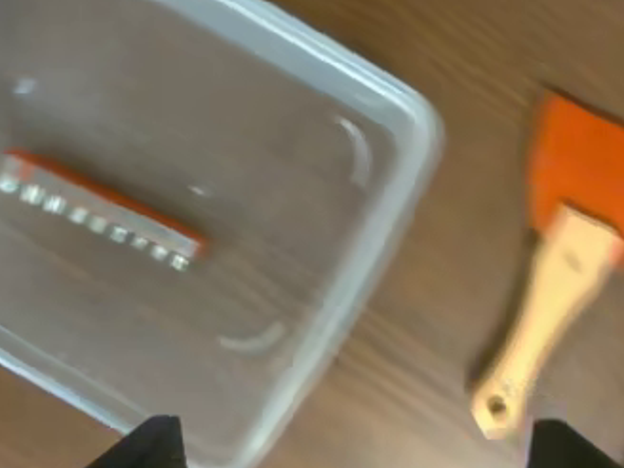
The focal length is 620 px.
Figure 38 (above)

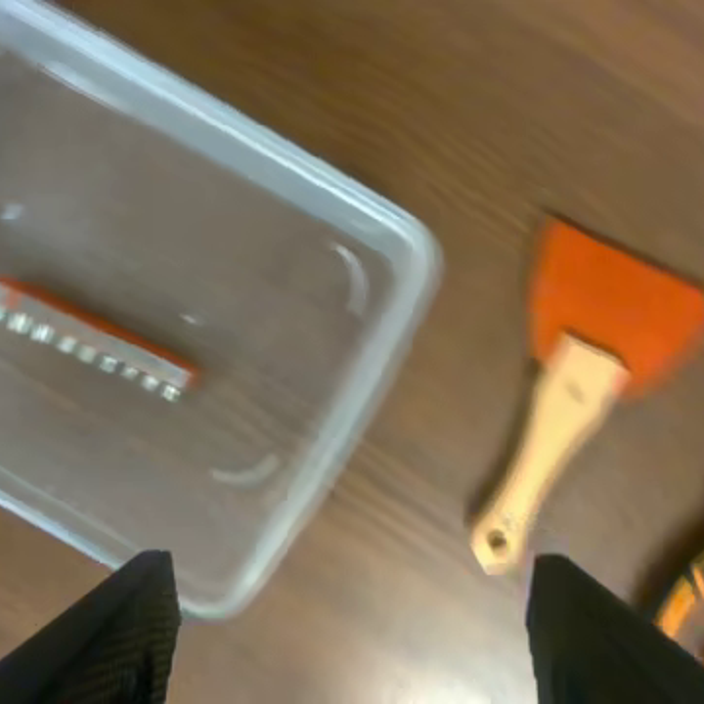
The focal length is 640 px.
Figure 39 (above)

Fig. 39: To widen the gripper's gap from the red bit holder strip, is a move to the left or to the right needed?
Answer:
right
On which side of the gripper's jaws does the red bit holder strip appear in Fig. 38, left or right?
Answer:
left
